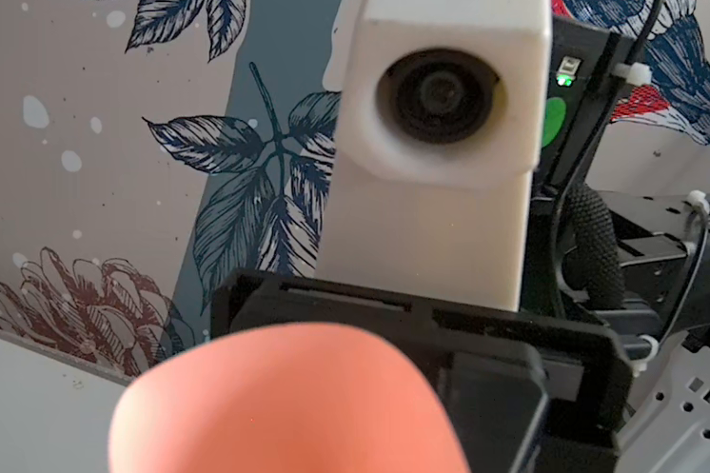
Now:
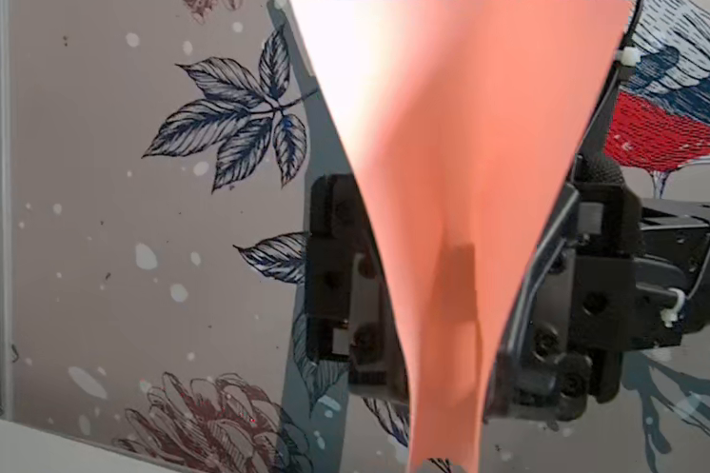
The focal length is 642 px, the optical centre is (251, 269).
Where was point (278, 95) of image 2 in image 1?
out of view
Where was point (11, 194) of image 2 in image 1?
out of view
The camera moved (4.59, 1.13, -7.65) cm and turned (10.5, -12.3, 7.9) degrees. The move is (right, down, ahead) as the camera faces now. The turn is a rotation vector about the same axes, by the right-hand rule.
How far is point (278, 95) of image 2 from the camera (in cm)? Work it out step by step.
Match in image 1: out of view, so can't triangulate
Depth ≈ 73.6 cm
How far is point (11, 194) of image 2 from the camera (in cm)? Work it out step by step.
Match in image 1: out of view, so can't triangulate
Depth ≈ 86.8 cm
